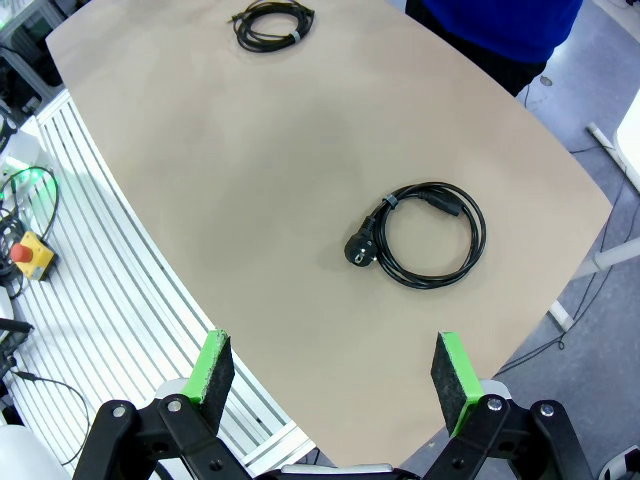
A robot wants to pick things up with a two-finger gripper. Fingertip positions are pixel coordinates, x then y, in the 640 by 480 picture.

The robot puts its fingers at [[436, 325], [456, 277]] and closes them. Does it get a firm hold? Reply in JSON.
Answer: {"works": false, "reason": "finger_hits_object"}

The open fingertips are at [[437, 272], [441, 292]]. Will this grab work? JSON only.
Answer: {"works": true}

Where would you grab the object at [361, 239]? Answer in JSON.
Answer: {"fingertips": [[376, 197], [398, 216]]}

